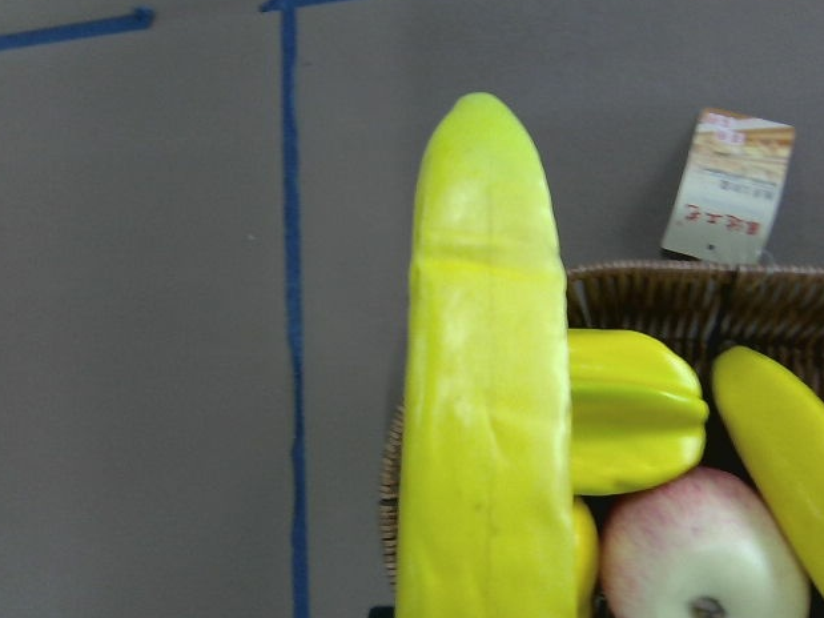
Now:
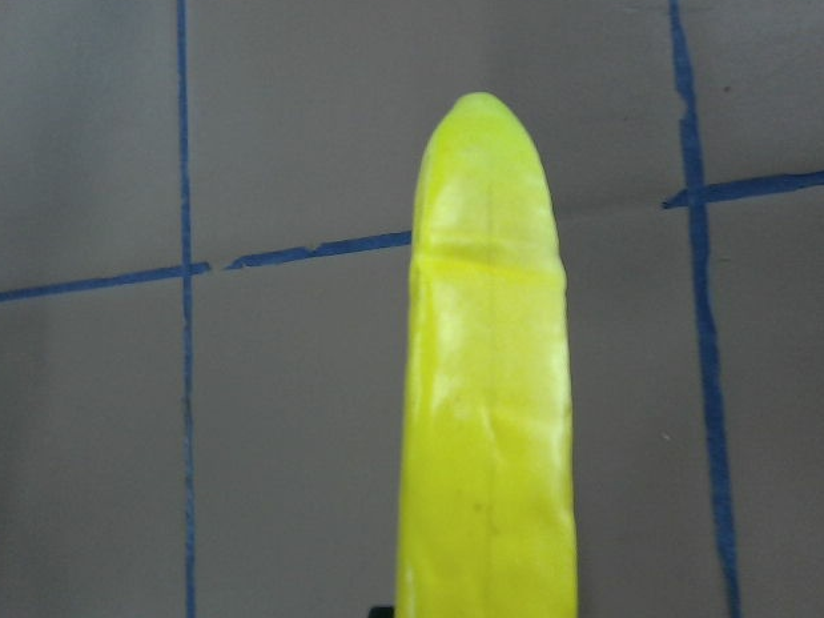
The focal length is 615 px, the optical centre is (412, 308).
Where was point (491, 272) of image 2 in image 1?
moved
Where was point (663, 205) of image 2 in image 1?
[261, 9]
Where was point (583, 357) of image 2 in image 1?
[185, 162]
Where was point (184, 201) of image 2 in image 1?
out of view
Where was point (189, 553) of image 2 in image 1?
out of view
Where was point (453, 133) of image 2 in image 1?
moved
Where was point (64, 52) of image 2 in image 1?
out of view
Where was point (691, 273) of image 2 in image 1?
[280, 76]
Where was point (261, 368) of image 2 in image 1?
out of view
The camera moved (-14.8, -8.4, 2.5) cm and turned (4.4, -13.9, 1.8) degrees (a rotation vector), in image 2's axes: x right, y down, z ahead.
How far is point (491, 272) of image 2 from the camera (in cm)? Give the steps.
Match in image 1: it moved, so can't triangulate
Depth by eye ≈ 13.2 cm
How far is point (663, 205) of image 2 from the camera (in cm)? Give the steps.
Match in image 1: (261, 9)
Lens distortion: small
Corrected for the turn = (261, 9) rotated by (-4.4, 13.9, -1.8) degrees = (408, 76)
Shift in x = 408 − 663 = -255 px
Pixels from centre = 408 − 412 = -4 px
Depth = (focal length × move right − pixels from centre × move ahead) / shift = (615 × (-14.8) − (-4) × 2.5) / (-255) = (-9102 − (-10)) / (-255) = -9092 / (-255) = 35.7 cm
